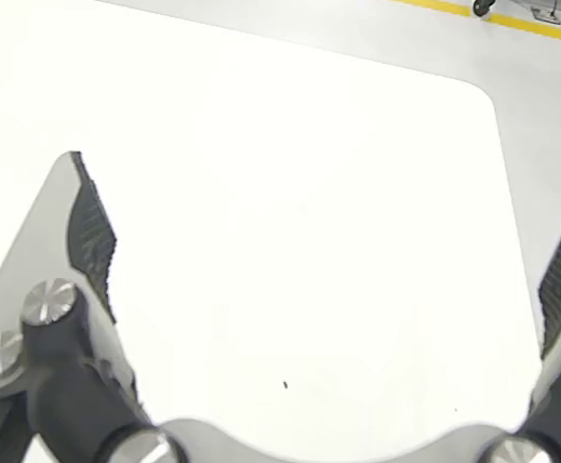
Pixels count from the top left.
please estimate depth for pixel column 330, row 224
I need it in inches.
I'd estimate 14.5 inches.
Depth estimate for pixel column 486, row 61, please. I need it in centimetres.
The depth is 180.0 centimetres.
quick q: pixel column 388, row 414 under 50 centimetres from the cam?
Yes.
